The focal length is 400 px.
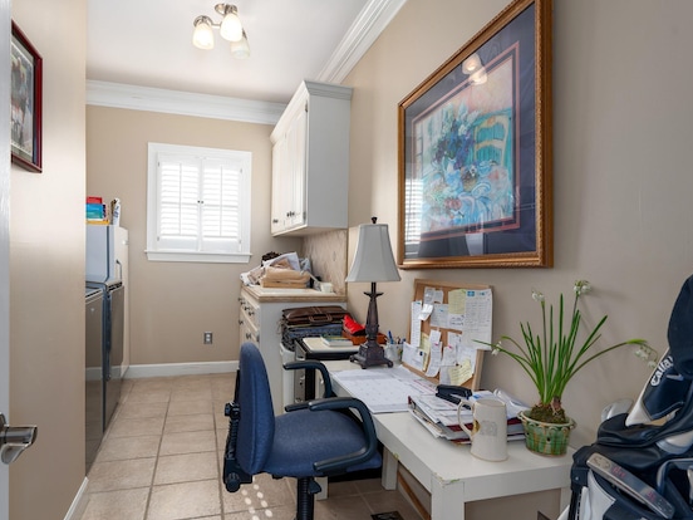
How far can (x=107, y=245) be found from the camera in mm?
2951

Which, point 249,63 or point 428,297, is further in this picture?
point 249,63

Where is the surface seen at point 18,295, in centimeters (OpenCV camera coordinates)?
(-105, 11, 125)

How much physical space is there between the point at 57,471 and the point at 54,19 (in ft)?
5.86

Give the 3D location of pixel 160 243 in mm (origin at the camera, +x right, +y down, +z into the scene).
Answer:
(-1900, -172, 4041)

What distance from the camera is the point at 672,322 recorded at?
0.72 metres

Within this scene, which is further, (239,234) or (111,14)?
(239,234)

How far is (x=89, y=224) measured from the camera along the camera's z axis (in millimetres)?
3002

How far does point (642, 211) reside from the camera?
40.6 inches

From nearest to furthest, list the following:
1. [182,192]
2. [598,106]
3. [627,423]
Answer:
1. [627,423]
2. [598,106]
3. [182,192]

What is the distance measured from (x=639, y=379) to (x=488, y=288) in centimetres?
58

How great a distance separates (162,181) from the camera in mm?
4021

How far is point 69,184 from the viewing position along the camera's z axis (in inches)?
67.9

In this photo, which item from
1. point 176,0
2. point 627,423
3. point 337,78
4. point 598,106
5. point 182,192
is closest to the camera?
point 627,423

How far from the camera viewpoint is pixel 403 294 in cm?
224

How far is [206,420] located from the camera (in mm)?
3046

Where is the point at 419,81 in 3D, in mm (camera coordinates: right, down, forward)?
(370, -909, 2071)

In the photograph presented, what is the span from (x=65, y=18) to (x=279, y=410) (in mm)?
2501

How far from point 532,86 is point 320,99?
6.23ft

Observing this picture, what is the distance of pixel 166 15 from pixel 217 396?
2982 mm

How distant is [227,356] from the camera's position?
427cm

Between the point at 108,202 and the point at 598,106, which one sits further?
the point at 108,202

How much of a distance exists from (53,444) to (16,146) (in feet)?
3.75
